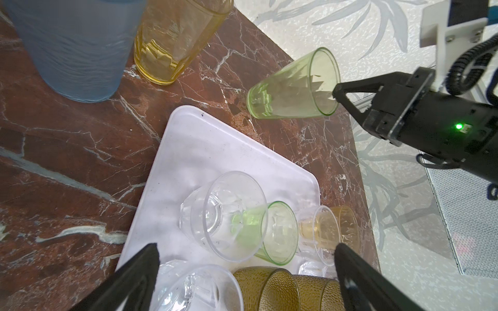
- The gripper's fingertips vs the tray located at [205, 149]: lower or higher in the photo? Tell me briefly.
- In the photo, the gripper's fingertips appear lower than the tray located at [205, 149].
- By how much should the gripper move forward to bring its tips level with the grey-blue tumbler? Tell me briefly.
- About 7.9cm.
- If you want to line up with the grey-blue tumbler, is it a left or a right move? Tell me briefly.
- Looks like left.
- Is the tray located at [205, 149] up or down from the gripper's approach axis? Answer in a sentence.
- Move down.
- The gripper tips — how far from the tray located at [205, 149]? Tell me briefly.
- 20.0cm.
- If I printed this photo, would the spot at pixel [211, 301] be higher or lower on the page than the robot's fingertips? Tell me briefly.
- The spot at pixel [211, 301] is lower in the photo.
